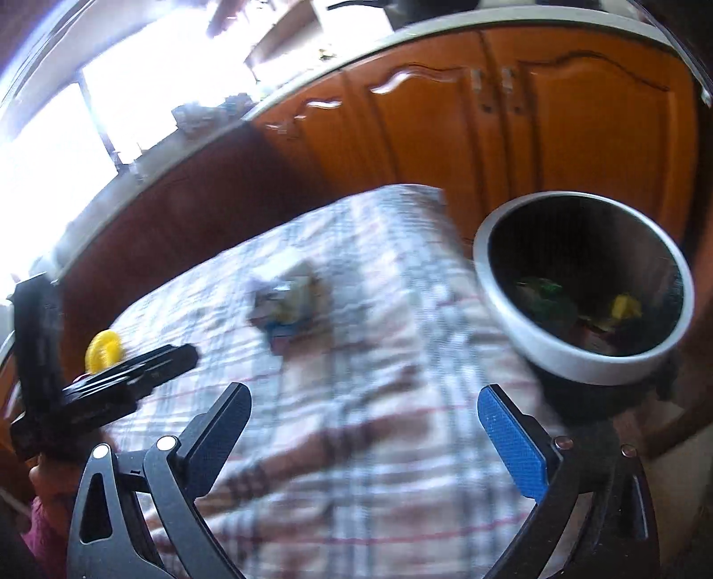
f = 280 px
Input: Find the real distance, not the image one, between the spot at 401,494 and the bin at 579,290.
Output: 29.8 cm
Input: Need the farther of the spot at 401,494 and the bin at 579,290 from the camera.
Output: The bin at 579,290
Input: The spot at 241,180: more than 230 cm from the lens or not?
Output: No
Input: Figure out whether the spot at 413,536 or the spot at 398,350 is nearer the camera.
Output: The spot at 413,536
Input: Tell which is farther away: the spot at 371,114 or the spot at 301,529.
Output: The spot at 371,114
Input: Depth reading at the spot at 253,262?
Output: 38.4 cm
